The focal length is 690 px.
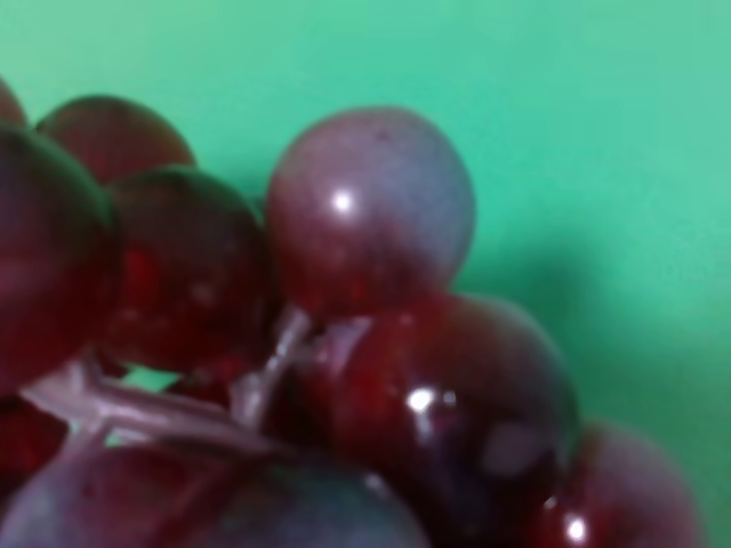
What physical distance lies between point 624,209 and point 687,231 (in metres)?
0.01

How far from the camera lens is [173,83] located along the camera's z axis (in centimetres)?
13.9

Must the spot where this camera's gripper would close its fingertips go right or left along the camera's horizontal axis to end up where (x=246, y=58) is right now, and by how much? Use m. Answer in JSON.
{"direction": "left", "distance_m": 0.028}

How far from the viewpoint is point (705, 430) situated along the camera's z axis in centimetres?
15.2

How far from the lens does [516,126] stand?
0.14 metres

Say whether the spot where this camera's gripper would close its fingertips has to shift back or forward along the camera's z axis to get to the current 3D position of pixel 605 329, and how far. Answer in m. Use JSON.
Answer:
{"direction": "forward", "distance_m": 0.029}

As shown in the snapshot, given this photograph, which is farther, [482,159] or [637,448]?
[482,159]

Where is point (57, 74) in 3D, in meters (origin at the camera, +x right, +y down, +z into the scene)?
(-0.061, -0.041, 0.139)

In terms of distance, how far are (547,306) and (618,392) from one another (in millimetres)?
25

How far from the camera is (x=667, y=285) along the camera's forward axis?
0.15 metres

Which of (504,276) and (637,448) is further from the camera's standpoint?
(504,276)

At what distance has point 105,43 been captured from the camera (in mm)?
137

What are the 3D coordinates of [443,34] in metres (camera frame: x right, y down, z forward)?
(0.016, -0.048, 0.135)

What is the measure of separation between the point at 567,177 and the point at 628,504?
7.3 cm

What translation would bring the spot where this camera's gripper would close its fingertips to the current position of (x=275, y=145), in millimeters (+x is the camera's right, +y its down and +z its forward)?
(-23, -58, 22)

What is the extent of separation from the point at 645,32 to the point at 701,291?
0.177ft

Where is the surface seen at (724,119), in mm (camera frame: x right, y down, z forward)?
(71, -31, 137)

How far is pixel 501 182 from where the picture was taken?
0.14 m

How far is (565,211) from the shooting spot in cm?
14.3

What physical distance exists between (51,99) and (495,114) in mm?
89

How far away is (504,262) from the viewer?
0.15 m

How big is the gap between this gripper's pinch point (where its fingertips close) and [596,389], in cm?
5.7

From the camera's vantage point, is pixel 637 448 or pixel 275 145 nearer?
pixel 637 448

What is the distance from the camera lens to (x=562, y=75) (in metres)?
0.14
